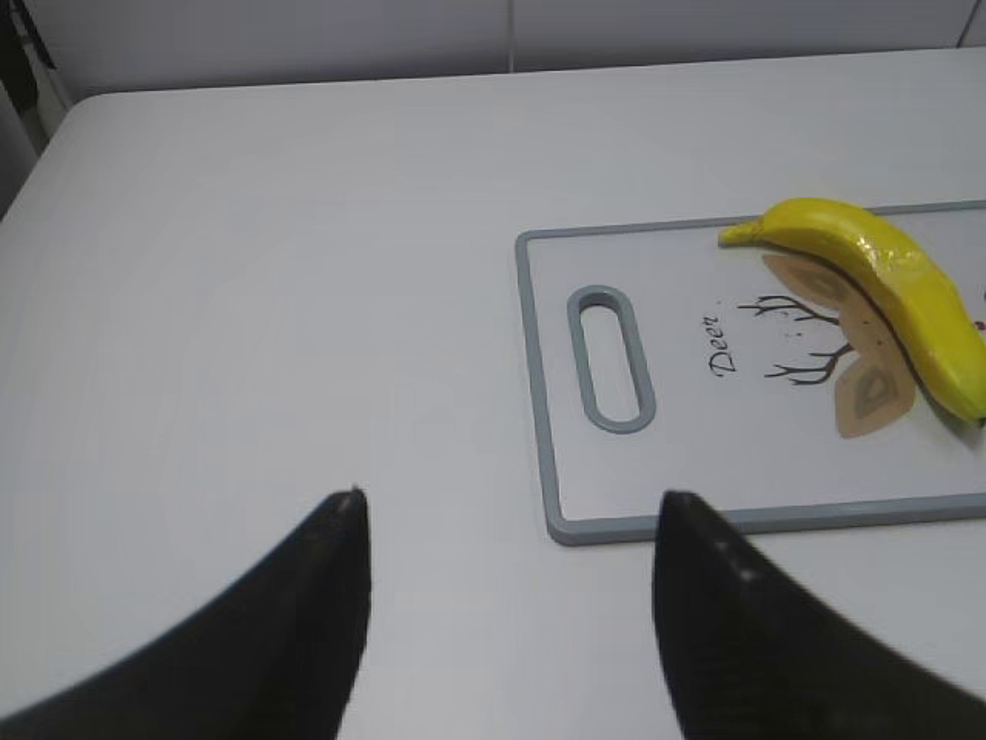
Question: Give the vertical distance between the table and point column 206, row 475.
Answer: 0mm.

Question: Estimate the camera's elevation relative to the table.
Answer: 348mm.

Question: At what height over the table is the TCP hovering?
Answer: 236mm.

